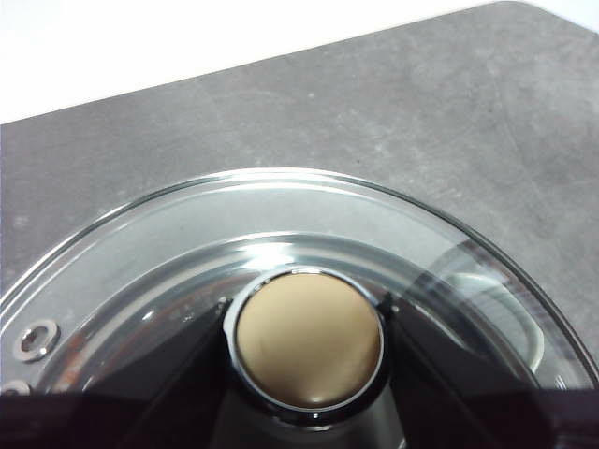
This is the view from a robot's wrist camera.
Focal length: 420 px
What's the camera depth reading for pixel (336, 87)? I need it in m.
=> 0.623 metres.
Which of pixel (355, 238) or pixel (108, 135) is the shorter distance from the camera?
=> Pixel (355, 238).
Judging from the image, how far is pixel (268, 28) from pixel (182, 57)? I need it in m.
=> 0.138 metres.
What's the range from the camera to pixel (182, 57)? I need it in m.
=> 0.611 metres.
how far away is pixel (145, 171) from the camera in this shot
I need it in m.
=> 0.495 metres.
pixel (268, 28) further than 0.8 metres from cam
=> No.
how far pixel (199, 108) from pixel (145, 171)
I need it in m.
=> 0.138 metres.
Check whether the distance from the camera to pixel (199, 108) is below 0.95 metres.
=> Yes.
